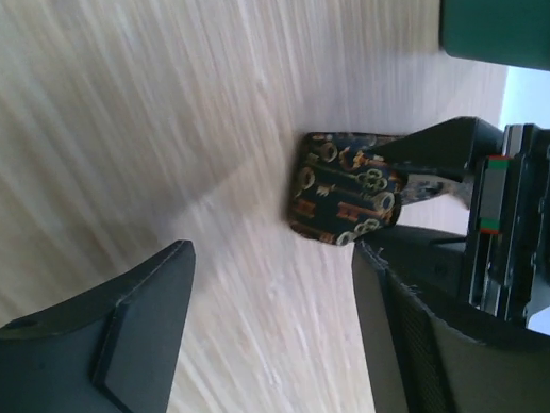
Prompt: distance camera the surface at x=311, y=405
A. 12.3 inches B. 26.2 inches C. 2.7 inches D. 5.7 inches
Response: A.

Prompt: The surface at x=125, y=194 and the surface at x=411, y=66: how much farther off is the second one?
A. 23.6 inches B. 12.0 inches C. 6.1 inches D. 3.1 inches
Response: C.

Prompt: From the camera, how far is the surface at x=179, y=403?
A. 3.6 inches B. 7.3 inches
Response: B.

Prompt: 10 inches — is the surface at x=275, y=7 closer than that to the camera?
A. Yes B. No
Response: A.

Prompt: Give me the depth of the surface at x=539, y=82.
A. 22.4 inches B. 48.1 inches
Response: A.

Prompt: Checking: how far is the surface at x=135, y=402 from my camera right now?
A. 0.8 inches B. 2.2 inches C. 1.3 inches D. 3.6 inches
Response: D.

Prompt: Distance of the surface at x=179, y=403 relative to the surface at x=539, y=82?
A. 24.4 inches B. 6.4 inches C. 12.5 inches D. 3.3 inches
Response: A.

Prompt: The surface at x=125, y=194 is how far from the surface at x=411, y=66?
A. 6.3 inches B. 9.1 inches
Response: B.

